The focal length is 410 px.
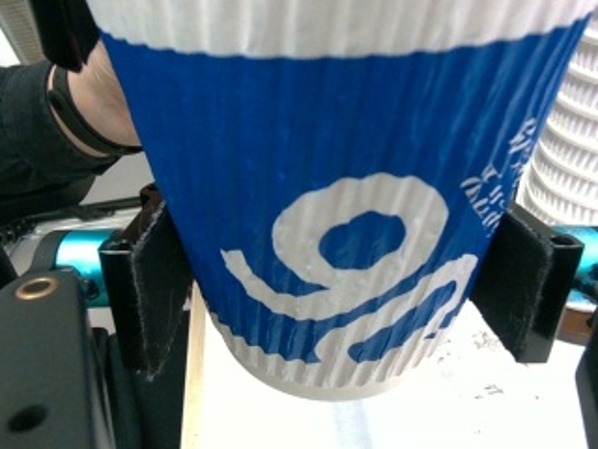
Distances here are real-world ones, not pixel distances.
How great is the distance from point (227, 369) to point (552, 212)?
206 mm

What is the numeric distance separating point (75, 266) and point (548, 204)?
0.225 meters

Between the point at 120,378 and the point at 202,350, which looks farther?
the point at 120,378

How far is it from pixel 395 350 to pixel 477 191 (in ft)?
0.128

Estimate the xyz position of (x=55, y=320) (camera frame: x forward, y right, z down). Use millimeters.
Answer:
(62, -38, 15)

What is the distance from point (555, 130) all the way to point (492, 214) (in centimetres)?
16.2

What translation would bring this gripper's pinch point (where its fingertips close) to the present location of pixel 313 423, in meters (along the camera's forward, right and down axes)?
(0.107, 0.001, 0.100)

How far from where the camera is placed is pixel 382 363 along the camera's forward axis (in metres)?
0.088

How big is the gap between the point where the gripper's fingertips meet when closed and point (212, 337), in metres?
0.185

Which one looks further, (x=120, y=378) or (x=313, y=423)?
(x=120, y=378)

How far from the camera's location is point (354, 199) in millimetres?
61

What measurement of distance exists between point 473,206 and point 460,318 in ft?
0.699

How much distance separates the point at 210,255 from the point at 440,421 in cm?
19.0

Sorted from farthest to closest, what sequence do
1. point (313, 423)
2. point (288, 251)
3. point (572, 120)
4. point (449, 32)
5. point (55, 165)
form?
1. point (55, 165)
2. point (313, 423)
3. point (572, 120)
4. point (288, 251)
5. point (449, 32)

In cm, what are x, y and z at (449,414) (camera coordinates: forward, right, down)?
(21.4, 7.9, 10.0)

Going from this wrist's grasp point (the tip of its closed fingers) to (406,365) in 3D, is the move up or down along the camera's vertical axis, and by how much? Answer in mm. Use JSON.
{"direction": "down", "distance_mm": 23}

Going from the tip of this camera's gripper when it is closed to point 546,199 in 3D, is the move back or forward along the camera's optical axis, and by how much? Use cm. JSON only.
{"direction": "forward", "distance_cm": 10.6}

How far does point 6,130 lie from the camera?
24.4cm

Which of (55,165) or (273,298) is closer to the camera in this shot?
(273,298)

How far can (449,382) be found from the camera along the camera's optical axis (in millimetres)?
227

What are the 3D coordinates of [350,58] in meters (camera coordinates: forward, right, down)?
(0.047, 0.006, -0.019)

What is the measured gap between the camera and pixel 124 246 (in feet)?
0.249

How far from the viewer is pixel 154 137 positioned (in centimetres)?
6.4

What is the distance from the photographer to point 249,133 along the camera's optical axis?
0.055 meters

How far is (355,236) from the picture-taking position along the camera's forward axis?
6.5 cm

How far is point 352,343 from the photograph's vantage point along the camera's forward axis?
8.2cm

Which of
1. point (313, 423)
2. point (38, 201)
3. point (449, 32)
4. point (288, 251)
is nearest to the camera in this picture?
point (449, 32)
